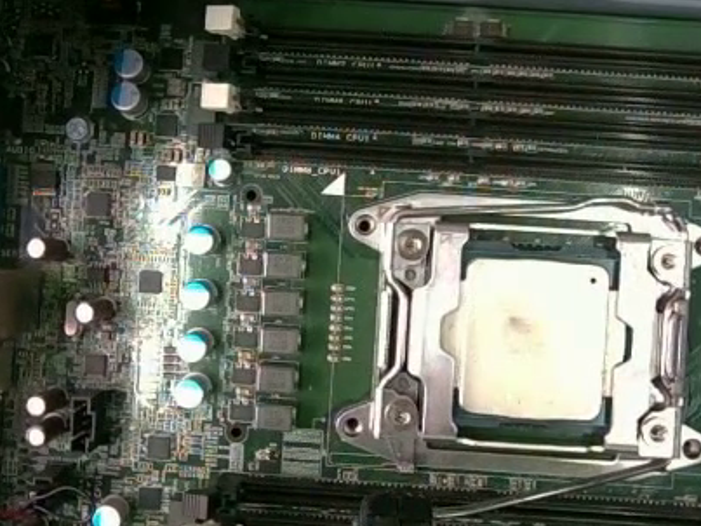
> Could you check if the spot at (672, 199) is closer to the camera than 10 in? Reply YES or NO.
YES
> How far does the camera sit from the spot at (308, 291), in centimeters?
It's about 19 cm away.
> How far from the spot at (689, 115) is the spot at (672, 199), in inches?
Straight line: 1 in.
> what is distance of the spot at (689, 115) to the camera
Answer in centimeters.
Roughly 19 cm.
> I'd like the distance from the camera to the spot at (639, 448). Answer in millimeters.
Roughly 189 mm.
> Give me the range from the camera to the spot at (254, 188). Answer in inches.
About 8 in from the camera.
